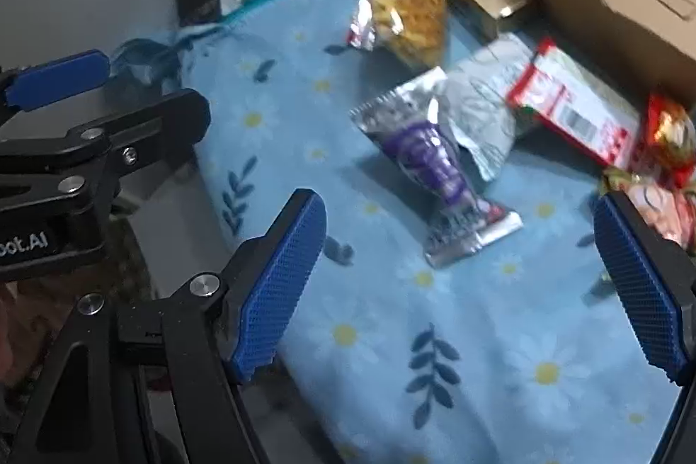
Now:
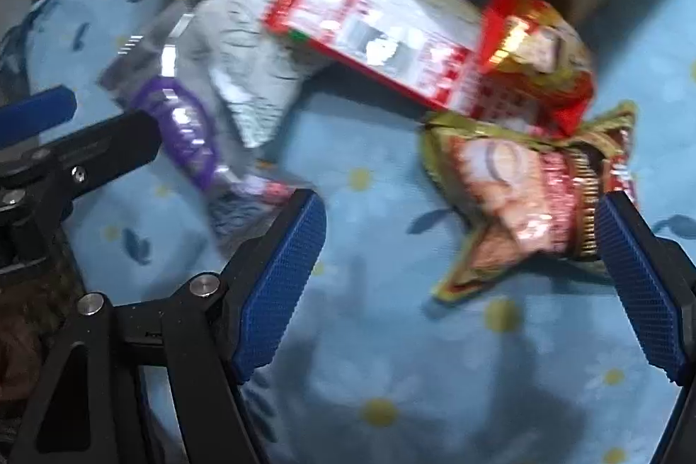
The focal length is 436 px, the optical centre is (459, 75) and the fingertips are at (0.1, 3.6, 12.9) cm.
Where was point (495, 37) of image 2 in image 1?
[655, 123]
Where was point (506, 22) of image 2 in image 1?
[660, 115]
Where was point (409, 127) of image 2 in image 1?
[580, 178]
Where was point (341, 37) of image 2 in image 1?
[556, 115]
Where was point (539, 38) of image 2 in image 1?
[677, 127]
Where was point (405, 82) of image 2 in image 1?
[591, 147]
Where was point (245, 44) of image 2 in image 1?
[485, 109]
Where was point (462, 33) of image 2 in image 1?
[624, 120]
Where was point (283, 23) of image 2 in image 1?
[519, 100]
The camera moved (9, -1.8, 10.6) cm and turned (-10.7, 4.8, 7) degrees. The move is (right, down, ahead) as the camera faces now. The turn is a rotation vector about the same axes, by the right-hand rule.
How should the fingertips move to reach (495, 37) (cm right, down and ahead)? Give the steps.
Match in image 1: (655, 123)
Lens distortion: too large to triangulate
Depth ≈ 16.3 cm
Right of the camera = (x − centre x) × depth / focal length = (495 − 459) × 16.3 / 436 = 1.3 cm
Down from the camera = (y − centre y) × depth / focal length = (37 − 75) × 16.3 / 436 = -1.4 cm
From the fingertips = (right, down, depth) − fingertips = (1.3, -1.4, 16.3) − (0.1, 3.6, 12.9) = (1.2, -5.0, 3.4) cm
Would closing now pinch that exact spot? no
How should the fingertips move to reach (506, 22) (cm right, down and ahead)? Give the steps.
Match in image 1: (660, 115)
Lens distortion: too large to triangulate
Depth ≈ 16.6 cm
Right of the camera = (x − centre x) × depth / focal length = (506 − 459) × 16.6 / 436 = 1.8 cm
Down from the camera = (y − centre y) × depth / focal length = (22 − 75) × 16.6 / 436 = -2.0 cm
From the fingertips = (right, down, depth) − fingertips = (1.8, -2.0, 16.6) − (0.1, 3.6, 12.9) = (1.7, -5.6, 3.7) cm
Would closing now pinch that exact spot? no
